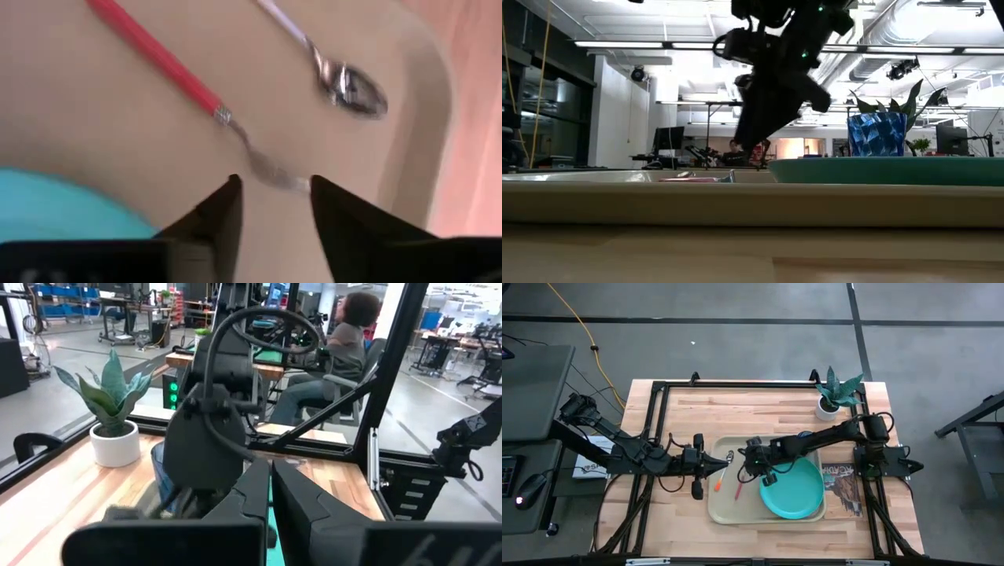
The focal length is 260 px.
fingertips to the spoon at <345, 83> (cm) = right: 6, up: 3, forward: 10
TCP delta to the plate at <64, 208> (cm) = left: 10, down: 2, forward: 1
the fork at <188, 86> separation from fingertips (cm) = 9
